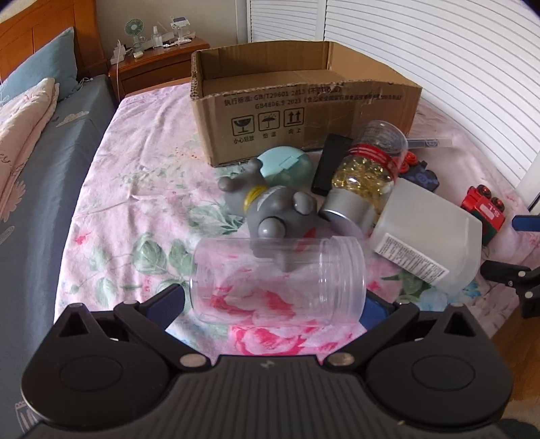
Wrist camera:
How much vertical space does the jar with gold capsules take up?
It stands 6.4 cm high.
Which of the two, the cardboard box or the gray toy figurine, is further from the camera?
The cardboard box is farther.
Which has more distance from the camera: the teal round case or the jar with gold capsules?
The teal round case is the more distant one.
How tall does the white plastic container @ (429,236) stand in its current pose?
I'd say 4.2 cm.
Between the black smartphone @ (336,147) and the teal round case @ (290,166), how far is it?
Just about 5.5 cm.
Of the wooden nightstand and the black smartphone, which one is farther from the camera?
It would be the wooden nightstand.
